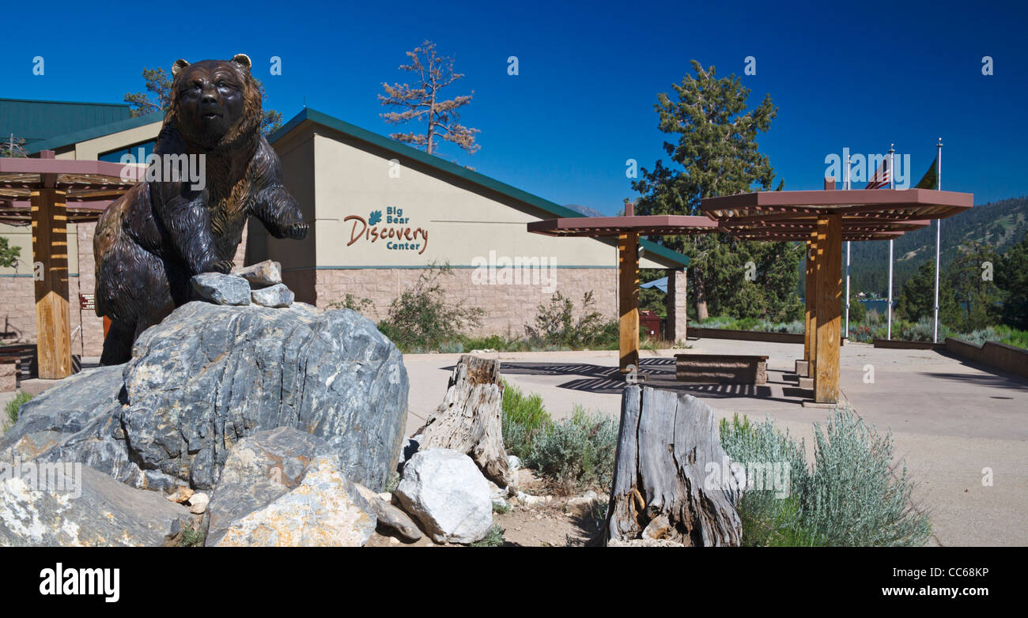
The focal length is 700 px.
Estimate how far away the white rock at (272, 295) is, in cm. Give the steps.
Endpoints: (250, 298), (294, 294)
True span ≈ 33.2 cm
Apparent span = √((294 - 250)² + (298 - 294)²) = 44 px
Depth = focal length · true span / apparent span = 700 · 33.2 / 44 = 528.2 cm
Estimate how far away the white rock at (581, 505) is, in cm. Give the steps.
Endpoints: (564, 510), (598, 496)
True span ≈ 28.0 cm
Apparent span = √((598 - 564)² + (510 - 496)²) = 37 px
Depth = focal length · true span / apparent span = 700 · 28.0 / 37 = 529.7 cm
